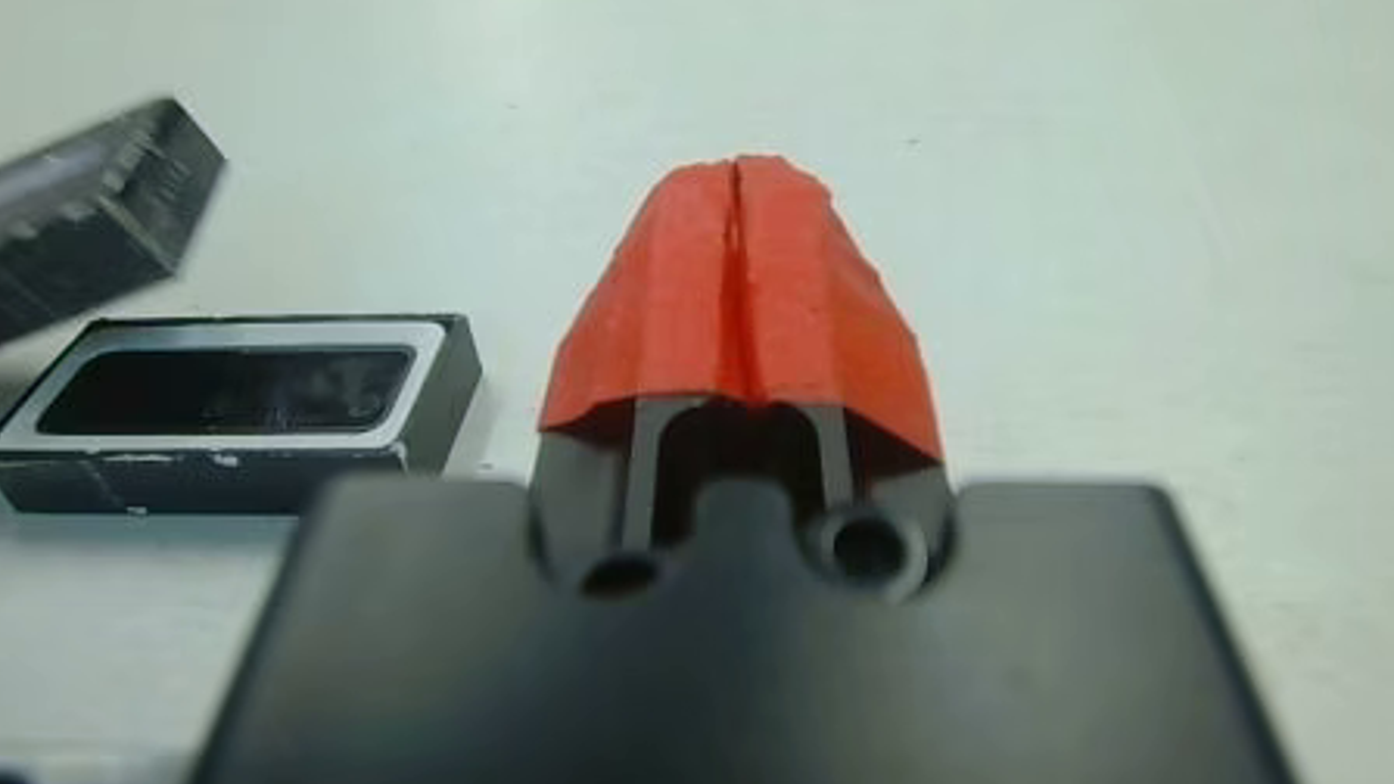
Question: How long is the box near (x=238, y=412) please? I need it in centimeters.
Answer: Approximately 10.8 centimeters.

